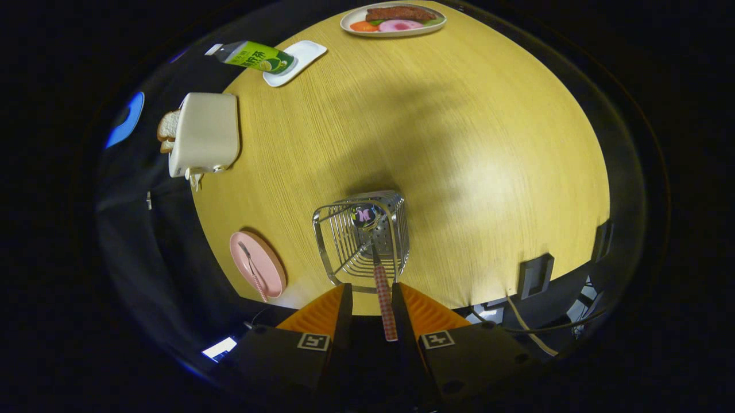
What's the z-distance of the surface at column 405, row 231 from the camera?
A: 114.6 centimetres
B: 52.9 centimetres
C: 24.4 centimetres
C

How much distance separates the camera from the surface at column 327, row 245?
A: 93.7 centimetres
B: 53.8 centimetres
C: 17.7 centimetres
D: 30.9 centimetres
D

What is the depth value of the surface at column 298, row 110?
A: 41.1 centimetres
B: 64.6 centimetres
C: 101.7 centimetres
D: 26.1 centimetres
D

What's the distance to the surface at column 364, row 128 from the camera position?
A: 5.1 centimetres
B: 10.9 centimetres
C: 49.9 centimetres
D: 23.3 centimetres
D

